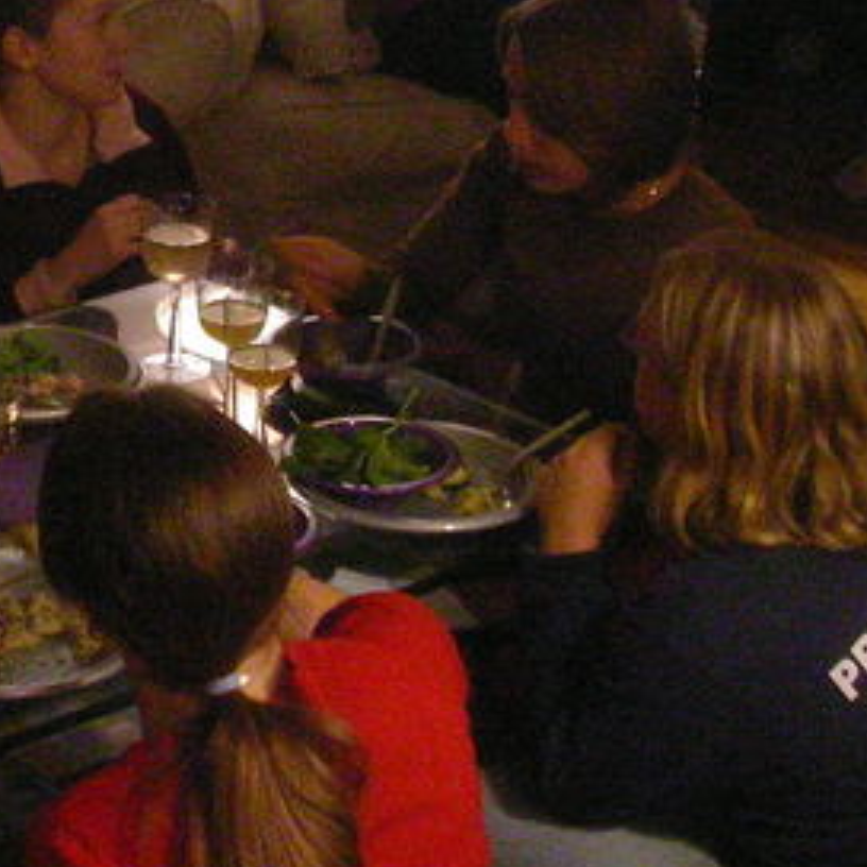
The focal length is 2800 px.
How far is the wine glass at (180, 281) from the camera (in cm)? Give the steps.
Edges: (178, 209), (176, 383)
Actual size ≈ 19.3 cm
Size in pixels = √((178 − 176)² + (383 − 209)²) = 174 px
Depth = focal length × actual size ÷ size in pixels = 2800 × 19.3 ÷ 174 = 310.6 cm
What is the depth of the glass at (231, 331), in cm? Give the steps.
Edges: (218, 239), (230, 403)
Actual size ≈ 17.1 cm
Size in pixels = √((230 − 218)² + (403 − 239)²) = 164 px
Depth = focal length × actual size ÷ size in pixels = 2800 × 17.1 ÷ 164 = 292.0 cm
